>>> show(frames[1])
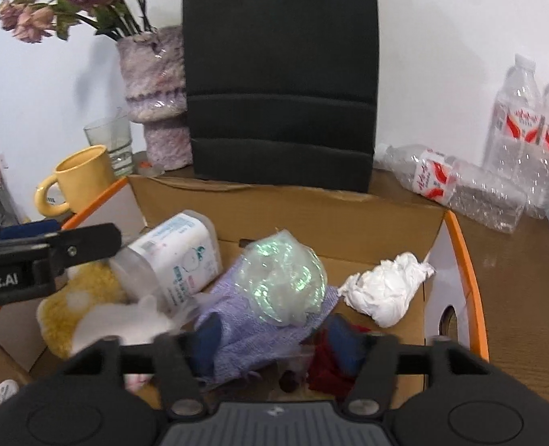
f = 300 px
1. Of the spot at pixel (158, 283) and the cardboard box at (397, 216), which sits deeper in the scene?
cardboard box at (397, 216)
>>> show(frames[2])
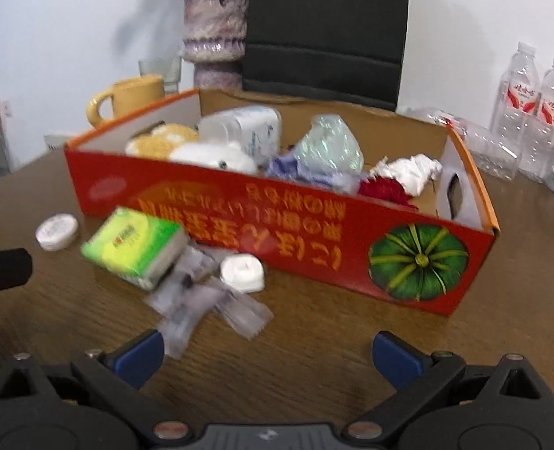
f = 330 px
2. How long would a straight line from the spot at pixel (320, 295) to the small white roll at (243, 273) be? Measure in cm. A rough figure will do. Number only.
5
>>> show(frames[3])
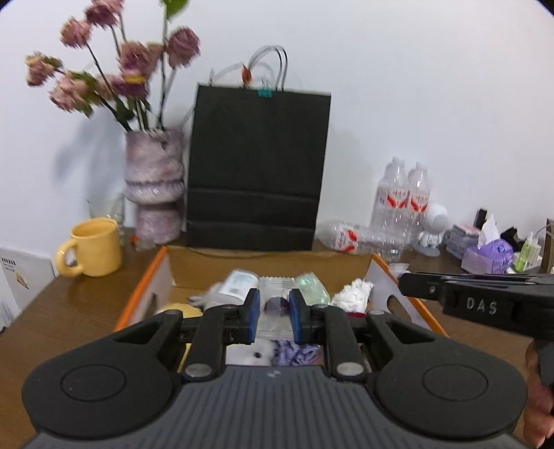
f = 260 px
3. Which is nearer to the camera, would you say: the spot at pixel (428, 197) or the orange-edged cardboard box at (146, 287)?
orange-edged cardboard box at (146, 287)
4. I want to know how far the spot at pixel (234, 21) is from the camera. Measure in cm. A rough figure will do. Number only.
44
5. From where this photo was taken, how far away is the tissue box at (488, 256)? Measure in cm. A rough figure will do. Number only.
44
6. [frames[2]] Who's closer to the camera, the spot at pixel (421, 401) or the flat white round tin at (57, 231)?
spot at pixel (421, 401)
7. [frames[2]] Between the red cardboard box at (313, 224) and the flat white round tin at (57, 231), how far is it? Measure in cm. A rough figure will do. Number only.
21
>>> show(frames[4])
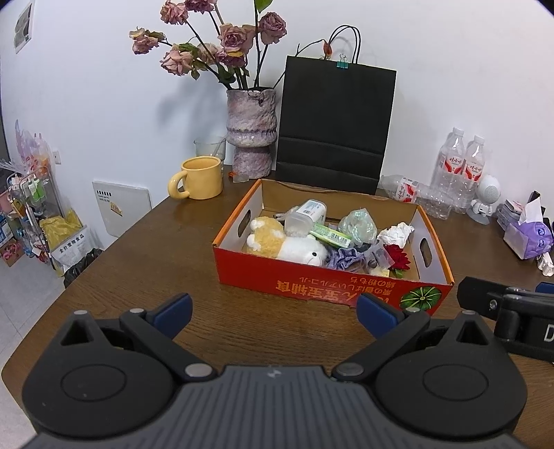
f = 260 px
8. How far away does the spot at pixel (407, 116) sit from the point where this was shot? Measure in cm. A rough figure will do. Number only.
57
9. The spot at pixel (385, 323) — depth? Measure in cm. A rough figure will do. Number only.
11
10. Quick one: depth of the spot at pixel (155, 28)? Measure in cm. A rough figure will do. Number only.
59
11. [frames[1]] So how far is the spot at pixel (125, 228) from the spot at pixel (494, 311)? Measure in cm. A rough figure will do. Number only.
39
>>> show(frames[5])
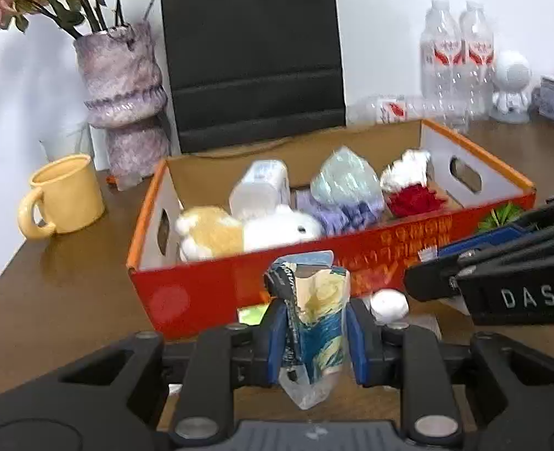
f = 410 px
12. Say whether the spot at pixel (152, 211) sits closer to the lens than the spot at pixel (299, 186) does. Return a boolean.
true
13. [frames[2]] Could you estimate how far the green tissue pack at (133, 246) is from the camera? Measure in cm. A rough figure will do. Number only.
20
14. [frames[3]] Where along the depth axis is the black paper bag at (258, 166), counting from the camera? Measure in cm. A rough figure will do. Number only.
46
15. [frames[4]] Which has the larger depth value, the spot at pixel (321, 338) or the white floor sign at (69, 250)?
white floor sign at (69, 250)
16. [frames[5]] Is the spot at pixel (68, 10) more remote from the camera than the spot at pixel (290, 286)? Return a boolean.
true
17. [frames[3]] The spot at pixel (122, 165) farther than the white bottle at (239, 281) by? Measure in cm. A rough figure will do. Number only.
25
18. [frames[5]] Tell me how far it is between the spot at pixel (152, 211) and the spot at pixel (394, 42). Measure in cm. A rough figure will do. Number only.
53
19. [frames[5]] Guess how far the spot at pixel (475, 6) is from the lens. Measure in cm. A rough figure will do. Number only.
59
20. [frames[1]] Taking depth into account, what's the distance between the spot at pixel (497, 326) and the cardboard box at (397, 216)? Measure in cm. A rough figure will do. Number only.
14
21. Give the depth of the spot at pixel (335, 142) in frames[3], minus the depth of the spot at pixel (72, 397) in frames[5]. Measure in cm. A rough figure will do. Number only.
49
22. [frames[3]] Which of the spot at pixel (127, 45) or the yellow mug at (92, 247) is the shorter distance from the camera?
spot at pixel (127, 45)
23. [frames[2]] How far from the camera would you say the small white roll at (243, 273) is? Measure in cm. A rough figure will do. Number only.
21
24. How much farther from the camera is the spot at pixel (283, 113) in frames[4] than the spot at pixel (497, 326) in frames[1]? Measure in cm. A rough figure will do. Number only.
36
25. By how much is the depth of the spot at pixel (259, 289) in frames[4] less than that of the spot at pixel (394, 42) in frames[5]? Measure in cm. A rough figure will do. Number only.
30
